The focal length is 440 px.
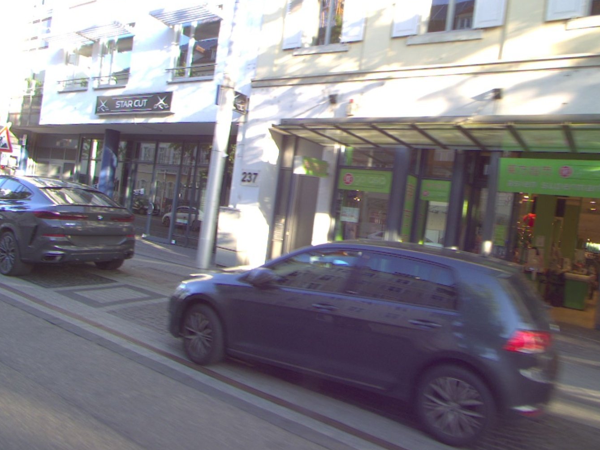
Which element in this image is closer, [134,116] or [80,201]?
[80,201]

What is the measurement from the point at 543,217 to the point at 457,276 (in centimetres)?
1035

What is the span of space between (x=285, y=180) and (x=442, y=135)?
433cm

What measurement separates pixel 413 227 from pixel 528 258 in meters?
4.19

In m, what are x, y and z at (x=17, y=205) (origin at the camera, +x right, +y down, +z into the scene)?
(-4.86, -0.32, 8.18)

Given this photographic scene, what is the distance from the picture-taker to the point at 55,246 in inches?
306

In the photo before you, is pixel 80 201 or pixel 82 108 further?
pixel 82 108

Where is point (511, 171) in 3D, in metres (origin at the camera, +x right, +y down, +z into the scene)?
(3.90, -0.95, 7.83)

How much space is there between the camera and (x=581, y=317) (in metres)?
9.66

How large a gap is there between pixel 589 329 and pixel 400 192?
4.50 meters

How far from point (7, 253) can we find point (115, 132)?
30.7 ft

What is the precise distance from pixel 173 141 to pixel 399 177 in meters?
9.27

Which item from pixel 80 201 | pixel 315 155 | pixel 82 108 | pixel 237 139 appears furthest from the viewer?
pixel 82 108

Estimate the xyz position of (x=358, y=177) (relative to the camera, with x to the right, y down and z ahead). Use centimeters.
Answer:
(129, -100, 951)

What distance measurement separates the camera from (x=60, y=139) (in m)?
20.2

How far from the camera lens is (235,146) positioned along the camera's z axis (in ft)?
38.0

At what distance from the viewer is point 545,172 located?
747cm

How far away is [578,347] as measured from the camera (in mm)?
6675

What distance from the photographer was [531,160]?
7596 millimetres

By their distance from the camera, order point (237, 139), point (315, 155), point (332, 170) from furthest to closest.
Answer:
point (237, 139) > point (315, 155) > point (332, 170)

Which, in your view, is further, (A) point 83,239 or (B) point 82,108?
(B) point 82,108

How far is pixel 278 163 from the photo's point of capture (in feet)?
37.9

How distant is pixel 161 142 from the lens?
52.5 ft
